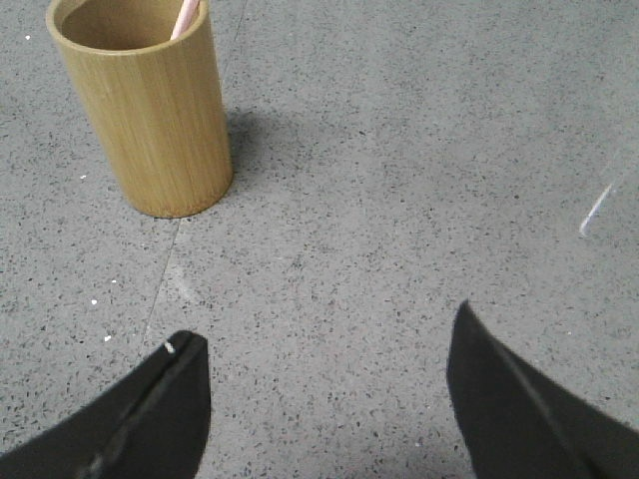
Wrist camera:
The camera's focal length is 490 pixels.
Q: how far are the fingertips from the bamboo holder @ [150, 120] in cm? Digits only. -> 20.1
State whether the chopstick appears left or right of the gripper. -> left
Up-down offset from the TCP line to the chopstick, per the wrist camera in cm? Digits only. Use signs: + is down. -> -8.4
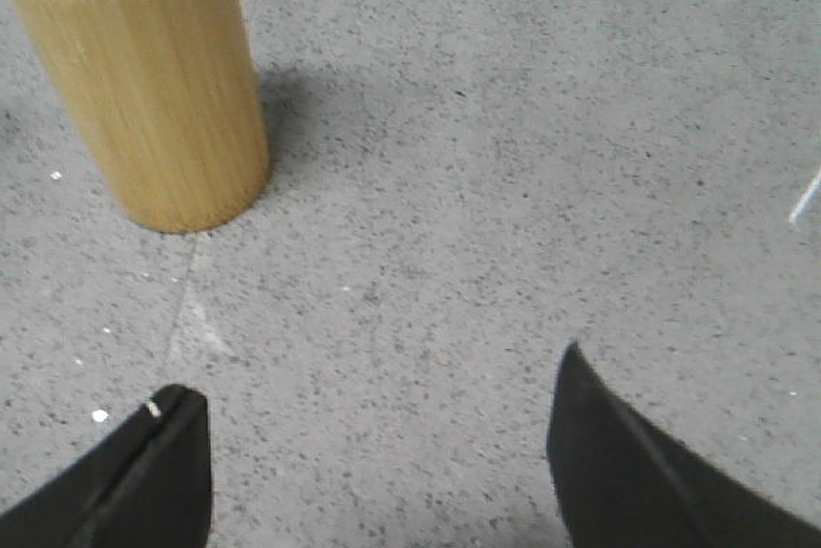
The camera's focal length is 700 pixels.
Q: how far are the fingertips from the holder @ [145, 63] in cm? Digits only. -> 18.0
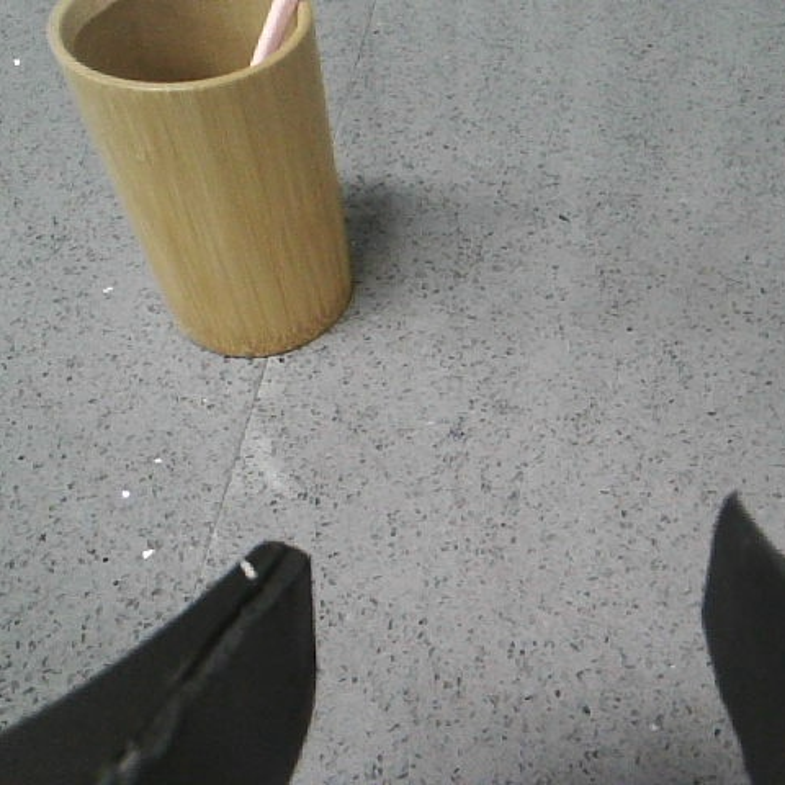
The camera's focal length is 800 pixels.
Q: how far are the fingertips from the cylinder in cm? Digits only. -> 19.9
